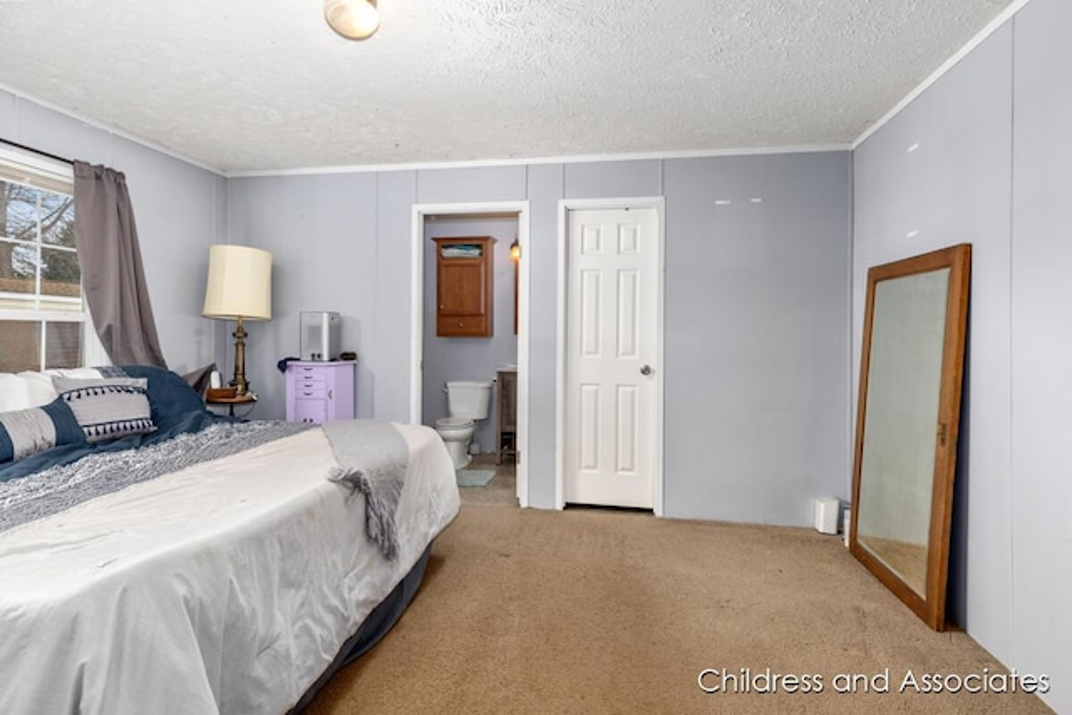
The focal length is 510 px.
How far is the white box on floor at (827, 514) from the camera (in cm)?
312.5
